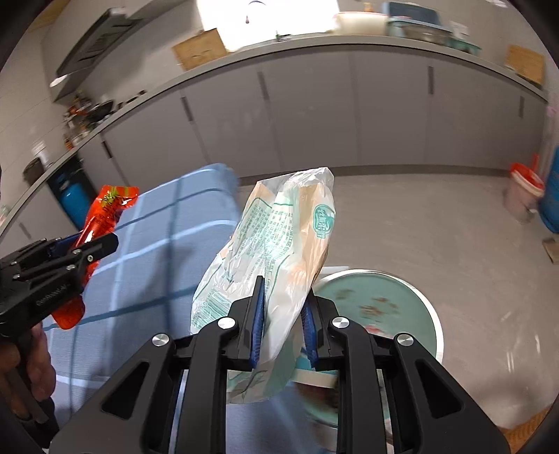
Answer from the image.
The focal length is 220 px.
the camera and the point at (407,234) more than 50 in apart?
No
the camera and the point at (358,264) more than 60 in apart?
No
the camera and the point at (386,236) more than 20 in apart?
Yes
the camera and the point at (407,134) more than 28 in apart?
Yes
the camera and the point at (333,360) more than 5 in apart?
No
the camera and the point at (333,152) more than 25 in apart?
Yes
